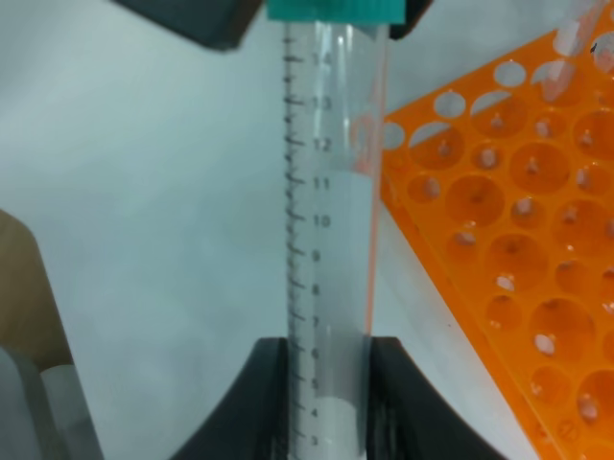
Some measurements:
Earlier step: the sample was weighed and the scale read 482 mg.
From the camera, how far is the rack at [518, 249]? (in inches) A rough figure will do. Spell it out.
Ten inches.

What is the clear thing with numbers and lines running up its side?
A graduated plastic tube.

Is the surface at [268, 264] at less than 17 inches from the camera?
Yes.

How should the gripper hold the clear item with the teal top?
Gently and upright, without squeezing hard.

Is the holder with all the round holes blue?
No, it is orange.

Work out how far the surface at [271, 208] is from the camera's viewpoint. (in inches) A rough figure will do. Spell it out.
Thirteen inches.

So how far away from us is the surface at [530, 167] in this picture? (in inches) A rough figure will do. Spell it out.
Ten inches.

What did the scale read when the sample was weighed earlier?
482 mg

